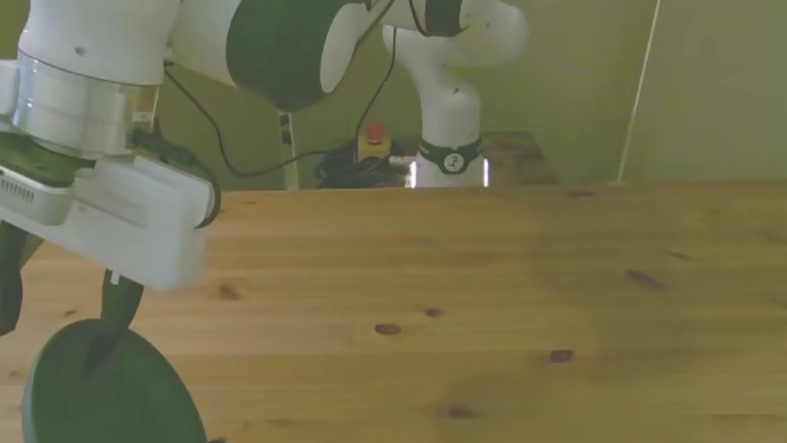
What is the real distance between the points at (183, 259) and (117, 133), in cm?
8.9
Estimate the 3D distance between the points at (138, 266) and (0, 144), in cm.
12.8
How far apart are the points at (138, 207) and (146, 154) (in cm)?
3.4
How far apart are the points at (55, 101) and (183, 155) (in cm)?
7.8
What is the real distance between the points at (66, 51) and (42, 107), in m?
0.037
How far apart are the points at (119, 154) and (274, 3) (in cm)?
13.7
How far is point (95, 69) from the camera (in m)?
0.362
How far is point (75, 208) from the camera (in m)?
0.409
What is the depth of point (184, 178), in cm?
39.5
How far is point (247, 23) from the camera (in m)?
0.395
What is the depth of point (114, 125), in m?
0.382
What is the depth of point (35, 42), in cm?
35.9
